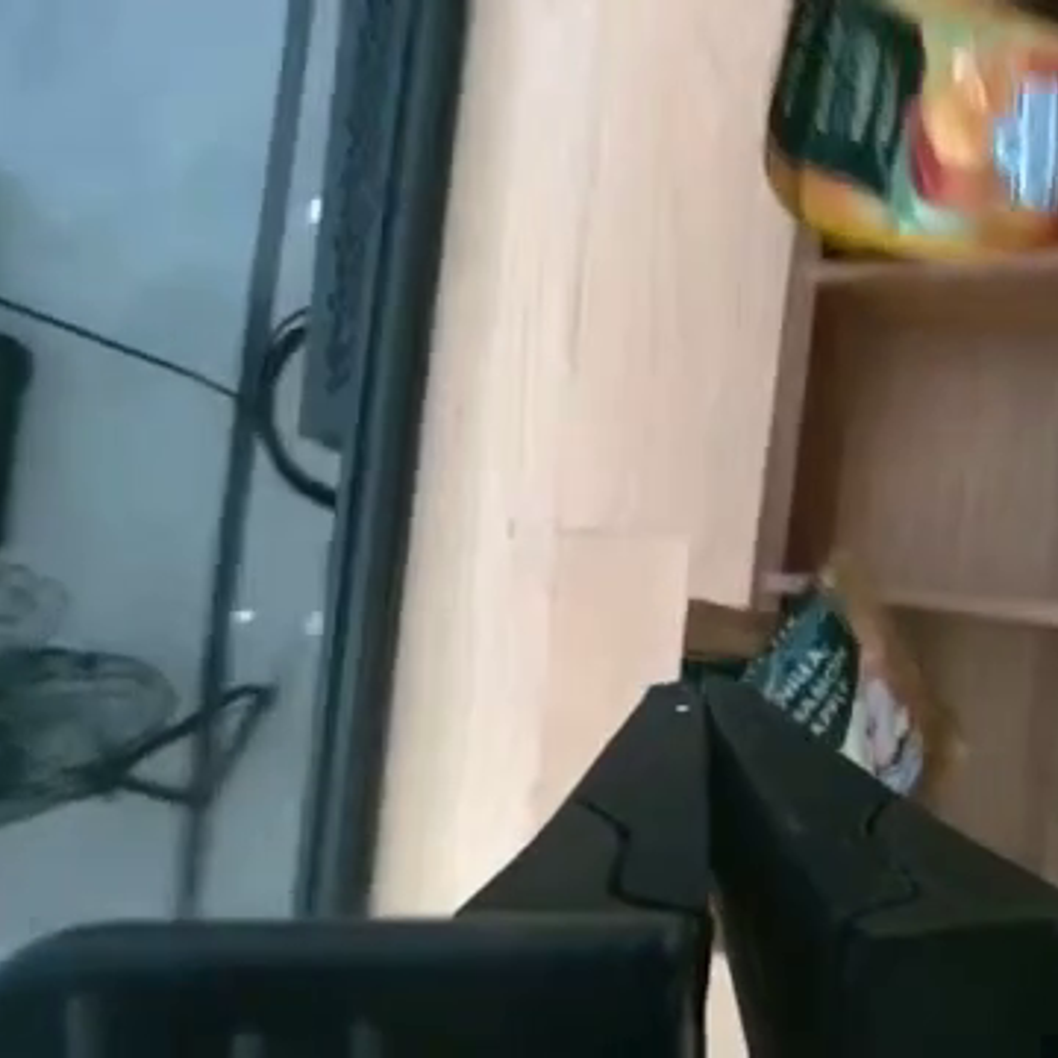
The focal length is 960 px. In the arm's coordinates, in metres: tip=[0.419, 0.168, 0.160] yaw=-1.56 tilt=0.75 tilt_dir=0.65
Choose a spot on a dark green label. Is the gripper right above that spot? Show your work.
Dark green label: pixel (850, 72)
Going straight down, the gripper lands at: (921, 732)
Gap right in the image ≈ 0.007 m, after correcting for the viewing angle (in raw pixels, the point is left of the landing spot)
Gap up in the image ≈ 0.141 m
Image right, in the arm's axes = (cos(yaw), sin(yaw)) = (cos(-1.56), sin(-1.56)) = (0.011, -1.000)
Image up, in the arm's axes = (-sin(yaw), cos(yaw)) = (1.000, 0.011)
Move = gap right × image right + gap up × image up = 0.007 × (0.011, -1.000) + 0.141 × (1.000, 0.011) = (0.141, -0.005) m
Target = tip + move = (0.419, 0.168) + (0.141, -0.005) = (0.560, 0.163) m
Length of the move = √(0.141² + (-0.005)²) = 0.141 m
Lined up (within 0.02 m)? 0.141 ≥ 0.02, so no
